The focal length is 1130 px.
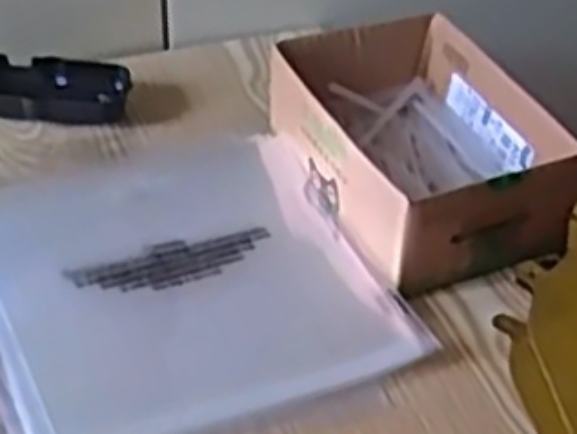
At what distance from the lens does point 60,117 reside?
76.9 cm

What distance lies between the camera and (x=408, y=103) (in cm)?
76.5

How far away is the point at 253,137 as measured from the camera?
0.771 meters

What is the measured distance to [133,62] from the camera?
0.848 metres

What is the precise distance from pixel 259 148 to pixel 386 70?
0.102 m

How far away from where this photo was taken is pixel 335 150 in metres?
0.651

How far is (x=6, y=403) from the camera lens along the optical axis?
572 millimetres

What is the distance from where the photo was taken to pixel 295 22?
36.04 inches

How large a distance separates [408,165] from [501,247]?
0.307 feet

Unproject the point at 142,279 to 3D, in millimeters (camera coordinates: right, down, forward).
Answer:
(-81, 35, 642)

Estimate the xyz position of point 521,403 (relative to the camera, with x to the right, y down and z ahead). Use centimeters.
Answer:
(12.2, 9.8, 58.1)

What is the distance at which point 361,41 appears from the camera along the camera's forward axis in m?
0.762

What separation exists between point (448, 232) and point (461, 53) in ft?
0.555

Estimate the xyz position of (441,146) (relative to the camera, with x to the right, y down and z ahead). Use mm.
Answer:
(99, -46, 728)

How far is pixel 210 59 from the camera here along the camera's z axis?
85.9cm
